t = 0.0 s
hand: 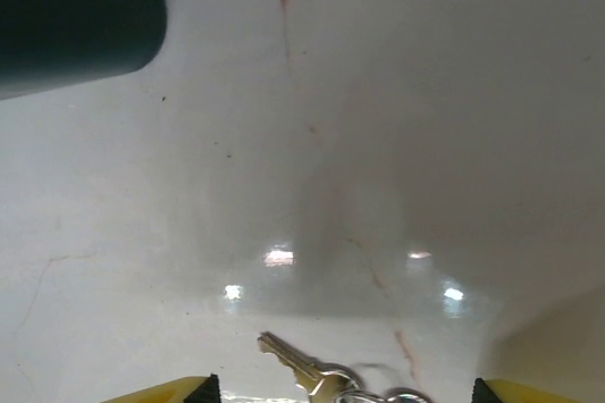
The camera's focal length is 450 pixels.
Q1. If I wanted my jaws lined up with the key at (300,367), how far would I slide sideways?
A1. Left 1.2 cm.

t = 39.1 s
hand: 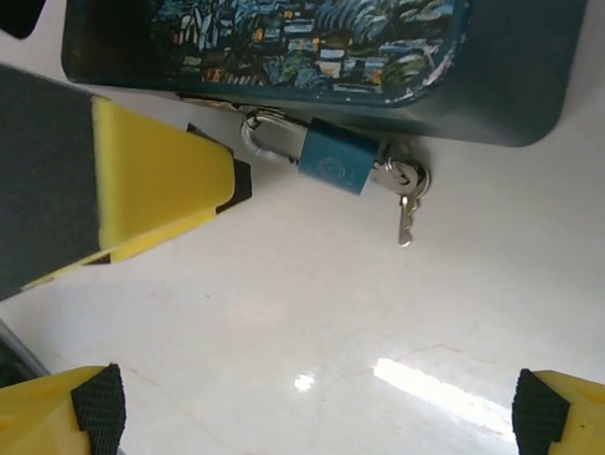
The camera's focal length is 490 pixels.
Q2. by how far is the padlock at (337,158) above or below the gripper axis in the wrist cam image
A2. Up 1.3 cm.

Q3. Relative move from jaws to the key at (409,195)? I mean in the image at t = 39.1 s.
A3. Right 3.2 cm; up 0.1 cm; forward 9.1 cm.

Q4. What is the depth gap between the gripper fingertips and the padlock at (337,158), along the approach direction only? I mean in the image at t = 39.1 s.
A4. 9.6 cm.

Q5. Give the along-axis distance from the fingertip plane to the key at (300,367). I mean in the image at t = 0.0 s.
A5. 1.9 cm.

